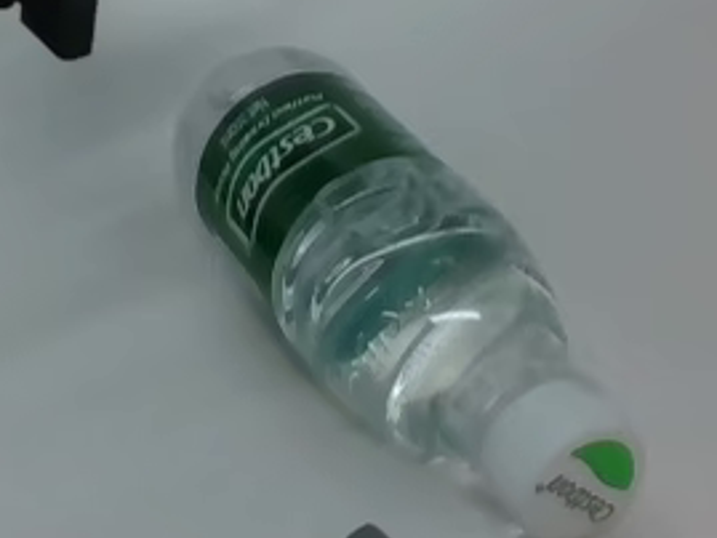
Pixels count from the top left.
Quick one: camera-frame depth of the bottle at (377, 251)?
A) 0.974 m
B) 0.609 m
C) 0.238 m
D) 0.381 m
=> D
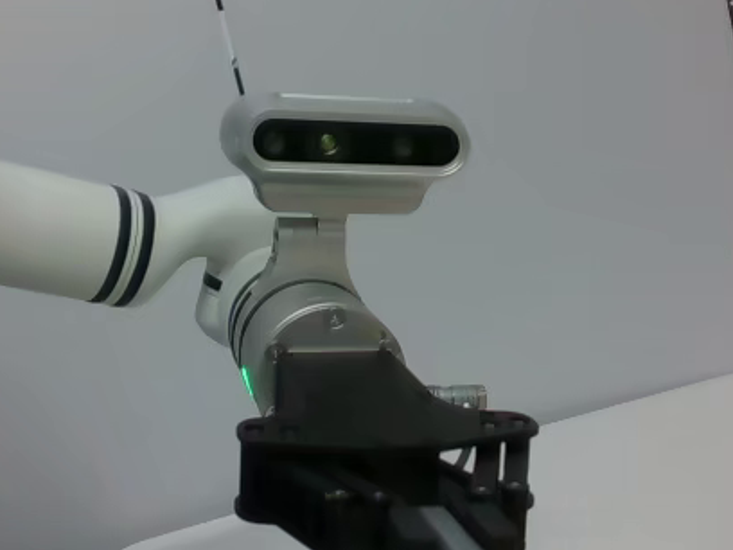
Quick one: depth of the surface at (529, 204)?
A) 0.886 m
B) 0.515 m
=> A
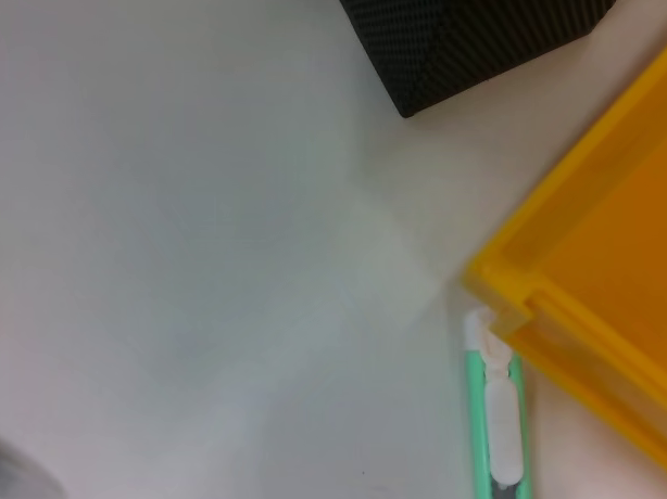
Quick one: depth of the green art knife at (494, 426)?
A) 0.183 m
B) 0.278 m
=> A
